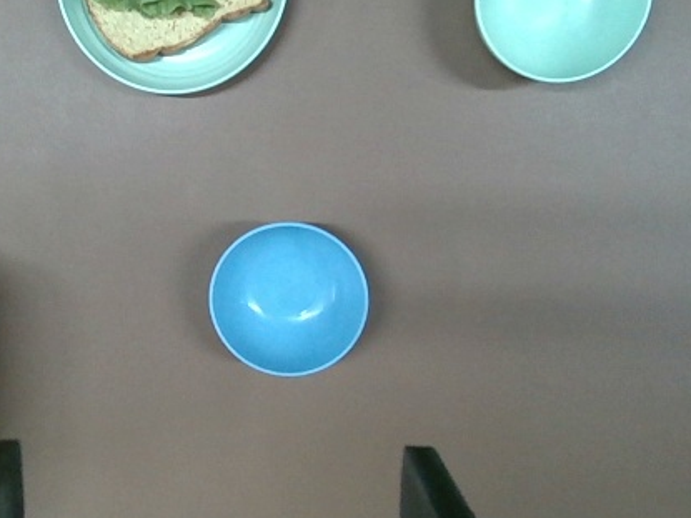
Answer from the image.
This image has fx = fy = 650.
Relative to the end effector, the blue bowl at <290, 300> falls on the right.
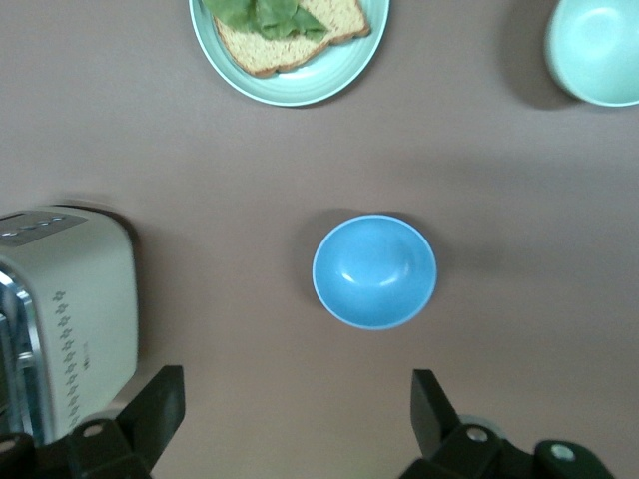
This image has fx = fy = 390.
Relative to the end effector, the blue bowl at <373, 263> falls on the right.
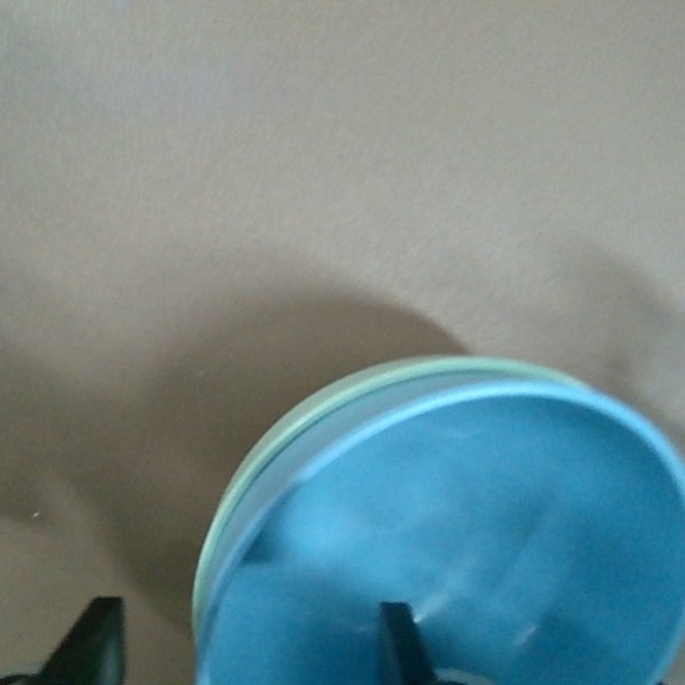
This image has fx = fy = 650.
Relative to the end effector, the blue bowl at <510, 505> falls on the right.
